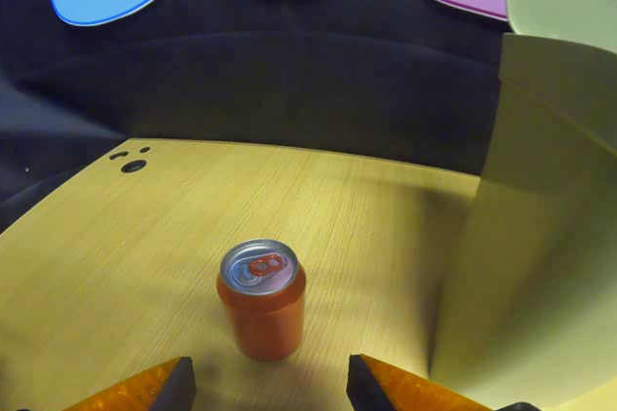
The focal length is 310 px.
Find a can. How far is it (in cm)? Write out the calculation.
Location: (262, 278)
Opposite edges: (222, 299), (302, 299)
Span in pixels = 302 − 222 = 80 px
True span ≈ 5.2 cm
Distance from the camera = focal length × true span / span in pixels = 310 × 5.2 / 80 = 20.1 cm
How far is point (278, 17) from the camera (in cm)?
33.0
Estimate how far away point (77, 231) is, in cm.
44.0
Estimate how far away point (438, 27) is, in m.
0.264
